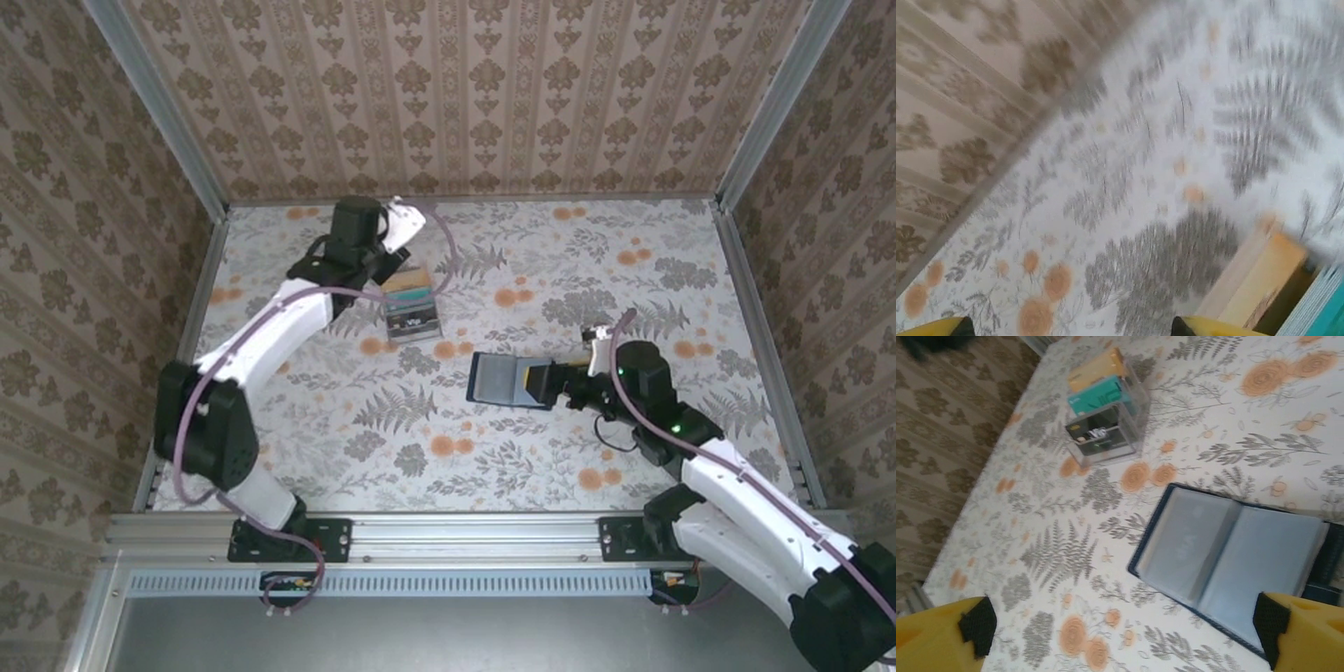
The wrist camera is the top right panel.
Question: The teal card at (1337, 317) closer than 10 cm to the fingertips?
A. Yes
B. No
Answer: B

